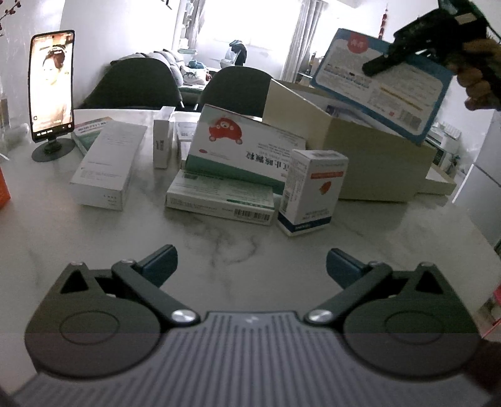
<question>Cutting the print down the middle and keeping only the right piece, would you still have most of the long white box at pixel (108, 162)?</question>
<answer>no</answer>
<question>Would cropping away the left half of this picture keep the part of the blue box at pixel (385, 84) in view?</question>
<answer>yes</answer>
